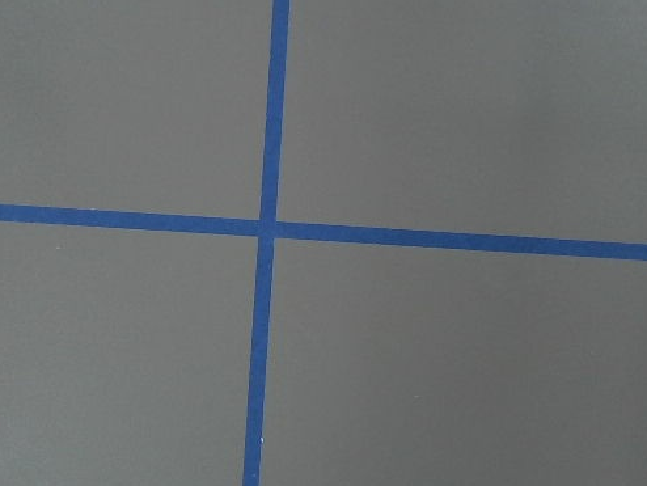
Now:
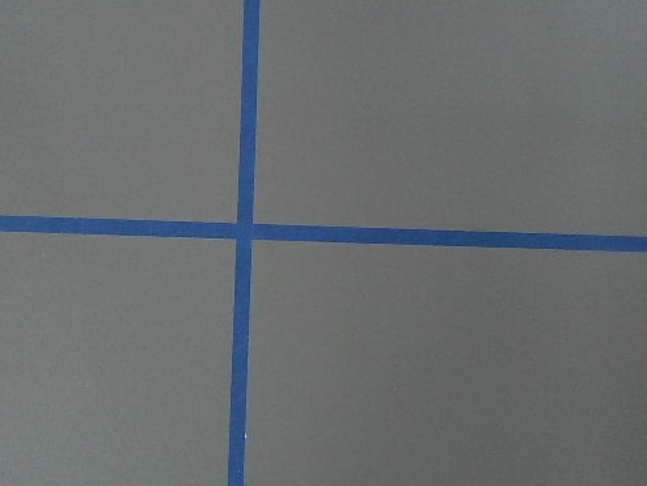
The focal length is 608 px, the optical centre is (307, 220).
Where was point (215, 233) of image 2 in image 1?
[237, 230]
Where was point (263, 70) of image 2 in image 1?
[292, 61]
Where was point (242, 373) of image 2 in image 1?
[261, 375]
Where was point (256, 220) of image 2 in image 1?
[279, 218]
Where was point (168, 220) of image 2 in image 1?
[188, 215]
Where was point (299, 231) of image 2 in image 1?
[323, 230]
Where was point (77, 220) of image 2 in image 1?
[94, 213]
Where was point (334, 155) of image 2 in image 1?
[363, 152]
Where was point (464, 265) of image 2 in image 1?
[493, 270]
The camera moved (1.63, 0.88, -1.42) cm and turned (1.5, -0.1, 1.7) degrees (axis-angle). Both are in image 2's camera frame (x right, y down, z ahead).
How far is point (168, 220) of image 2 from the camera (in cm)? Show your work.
In image 1: (188, 215)
Lens distortion: small
Without the rotation = (188, 215) rotated by (-1.5, 0.1, -1.7) degrees = (189, 234)
Parallax in x = 189 − 168 = 21 px
Pixels from centre = 189 − 307 = -118 px
Depth = (focal length × move right − pixels from centre × move ahead) ÷ parallax = (608 × 1.63 − (-118) × (-1.42)) ÷ 21 = (991.04 − 167.56) ÷ 21 = 823.48 ÷ 21 = 39.2 cm
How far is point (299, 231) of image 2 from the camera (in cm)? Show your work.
In image 1: (323, 230)
Lens distortion: small
Without the rotation = (323, 230) rotated by (-1.5, 0.1, -1.7) degrees = (325, 245)
Parallax in x = 325 − 299 = 26 px
Pixels from centre = 325 − 307 = 18 px
Depth = (focal length × move right − pixels from centre × move ahead) ÷ parallax = (608 × 1.63 − 18 × (-1.42)) ÷ 26 = (991.04 − (-25.56)) ÷ 26 = 1016.6 ÷ 26 = 39.1 cm
